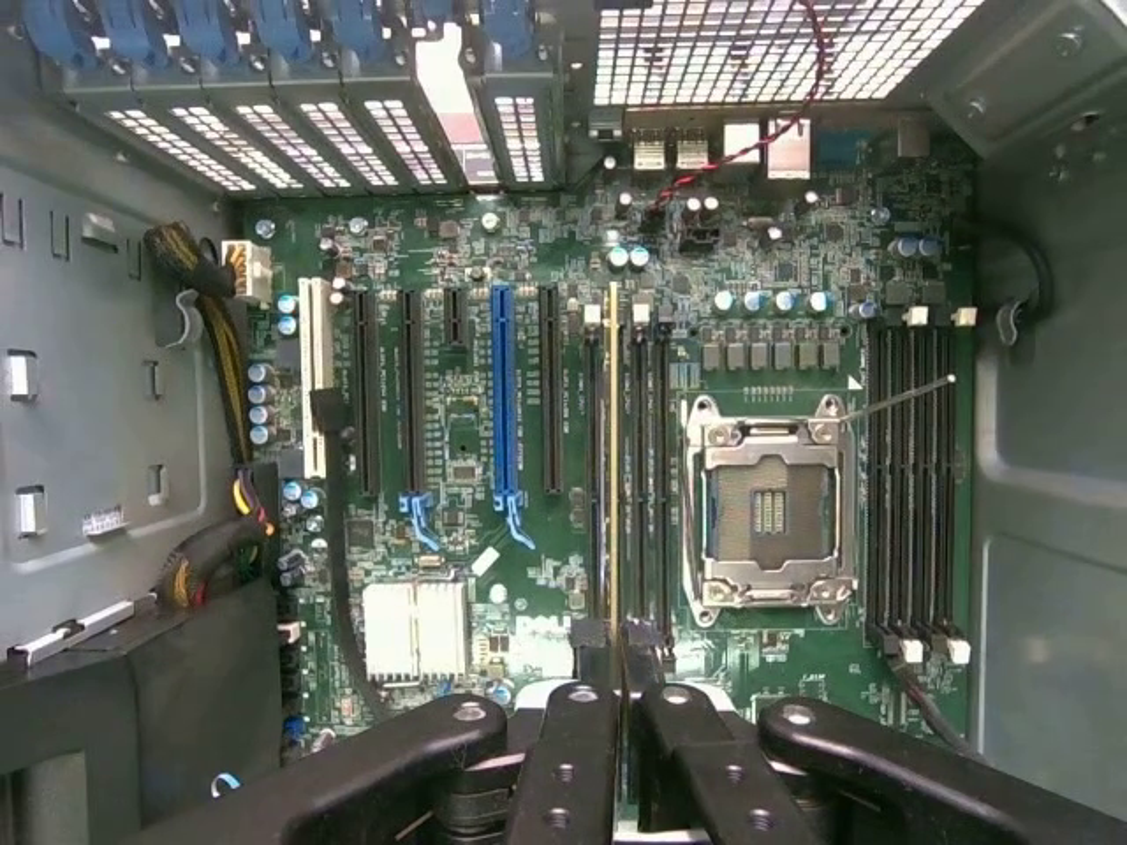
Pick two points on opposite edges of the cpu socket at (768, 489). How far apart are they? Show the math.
Physical size ≈ 8.3 cm
Opposite edges: (767, 418), (770, 607)
Apparent size = √((770 - 767)² + (607 - 418)²) = 189 px
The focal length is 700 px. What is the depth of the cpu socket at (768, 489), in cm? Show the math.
Depth = focal length · physical size / apparent size = 700 · 8.3 / 189 = 30.7 cm
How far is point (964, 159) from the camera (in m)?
0.30
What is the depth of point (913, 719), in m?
0.31
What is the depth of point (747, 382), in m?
0.31
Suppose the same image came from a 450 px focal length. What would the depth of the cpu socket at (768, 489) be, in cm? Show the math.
Depth = focal length · physical size / apparent size = 450 · 8.3 / 189 = 19.8 cm
